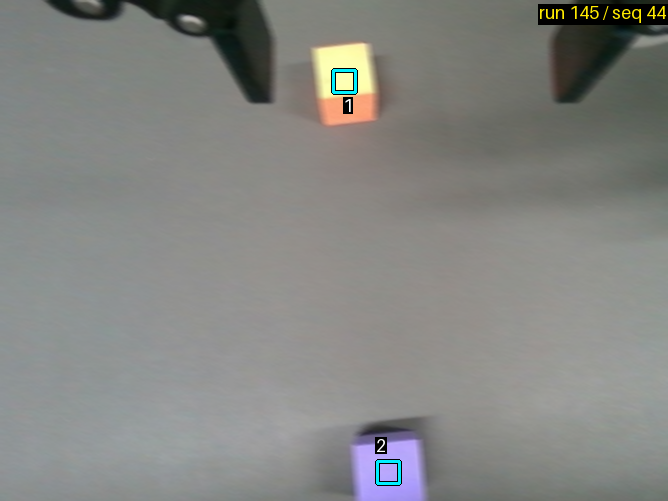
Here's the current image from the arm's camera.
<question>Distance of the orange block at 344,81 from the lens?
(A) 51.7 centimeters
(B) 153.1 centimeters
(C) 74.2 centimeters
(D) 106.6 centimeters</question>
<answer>A</answer>
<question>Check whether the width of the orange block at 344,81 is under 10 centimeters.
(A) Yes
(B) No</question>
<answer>A</answer>
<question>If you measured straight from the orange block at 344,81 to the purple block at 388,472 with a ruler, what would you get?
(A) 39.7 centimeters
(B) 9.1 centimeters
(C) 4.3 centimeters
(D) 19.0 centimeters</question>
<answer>A</answer>
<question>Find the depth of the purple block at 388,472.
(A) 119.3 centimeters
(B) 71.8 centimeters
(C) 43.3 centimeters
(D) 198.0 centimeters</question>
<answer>C</answer>
